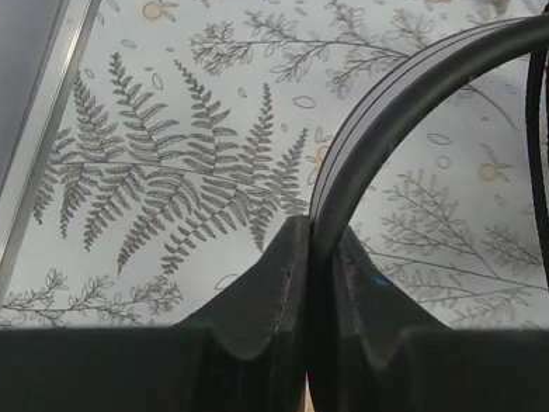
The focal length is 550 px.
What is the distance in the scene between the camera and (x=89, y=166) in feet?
0.873

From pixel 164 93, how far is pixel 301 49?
67 millimetres

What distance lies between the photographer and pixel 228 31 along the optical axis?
25.8 cm

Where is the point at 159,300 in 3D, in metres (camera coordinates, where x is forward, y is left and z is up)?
(0.269, 0.054, -0.044)

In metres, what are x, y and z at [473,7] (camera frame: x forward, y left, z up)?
(0.252, -0.096, 0.095)

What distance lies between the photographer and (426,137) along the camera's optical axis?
0.844 feet

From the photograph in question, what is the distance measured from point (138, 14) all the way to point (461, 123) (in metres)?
0.162

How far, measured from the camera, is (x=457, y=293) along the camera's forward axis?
262 millimetres

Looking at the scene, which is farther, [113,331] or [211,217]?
[211,217]

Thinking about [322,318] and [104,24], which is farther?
[104,24]

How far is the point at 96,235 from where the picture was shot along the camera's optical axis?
0.268 metres

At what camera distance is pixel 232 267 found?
266 mm

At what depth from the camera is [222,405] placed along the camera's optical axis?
5.0 centimetres

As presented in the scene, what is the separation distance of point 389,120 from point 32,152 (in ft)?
0.670

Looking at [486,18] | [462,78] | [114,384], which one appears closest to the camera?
[114,384]

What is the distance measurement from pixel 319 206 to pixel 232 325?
0.050m

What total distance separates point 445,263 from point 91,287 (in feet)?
0.551

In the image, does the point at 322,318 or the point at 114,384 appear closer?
the point at 114,384

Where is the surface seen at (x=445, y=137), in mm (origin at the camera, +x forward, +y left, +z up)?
(257, -82, 33)

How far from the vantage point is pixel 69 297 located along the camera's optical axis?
271 mm

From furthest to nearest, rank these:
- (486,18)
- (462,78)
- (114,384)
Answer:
(486,18)
(462,78)
(114,384)

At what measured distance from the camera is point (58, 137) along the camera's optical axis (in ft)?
0.873

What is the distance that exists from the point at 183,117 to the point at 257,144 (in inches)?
1.46
